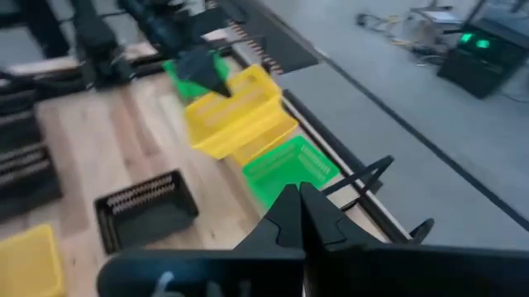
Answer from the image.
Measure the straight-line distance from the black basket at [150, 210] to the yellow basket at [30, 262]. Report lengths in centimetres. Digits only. 19
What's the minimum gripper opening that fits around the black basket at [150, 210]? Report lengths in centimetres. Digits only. 11
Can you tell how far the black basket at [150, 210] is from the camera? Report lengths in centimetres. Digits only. 52
